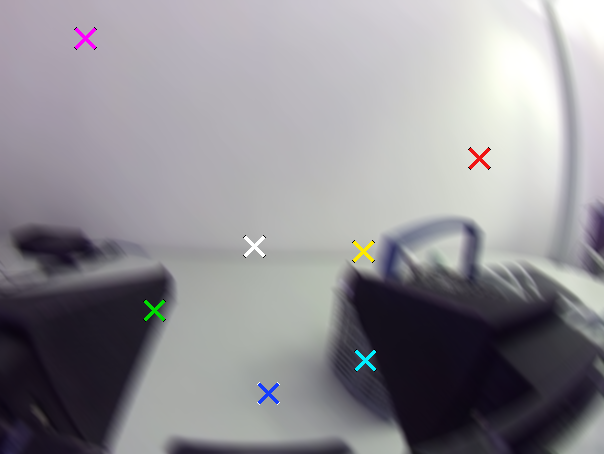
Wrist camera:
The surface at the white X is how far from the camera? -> 81.1 cm
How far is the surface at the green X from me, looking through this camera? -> 8.2 cm
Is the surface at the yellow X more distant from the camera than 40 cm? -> yep
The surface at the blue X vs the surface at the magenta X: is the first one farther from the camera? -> nope
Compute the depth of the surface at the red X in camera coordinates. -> 86.1 cm
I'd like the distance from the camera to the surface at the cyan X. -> 30.0 cm
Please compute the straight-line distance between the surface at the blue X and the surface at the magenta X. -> 107.4 cm
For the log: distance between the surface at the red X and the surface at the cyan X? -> 88.6 cm
